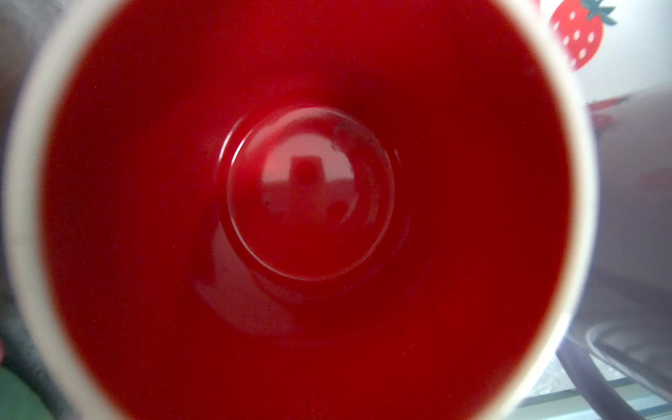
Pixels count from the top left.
Find the distance between the point at x=588, y=381 and the camera. Report lengths in inches. No need to be exact. -> 4 in
Depth check: which is nearer the camera, the point at x=604, y=84 or the point at x=316, y=402? -> The point at x=316, y=402
Say the depth of the point at x=590, y=386. Report lengths in inches. No need to be exact. -> 4 in
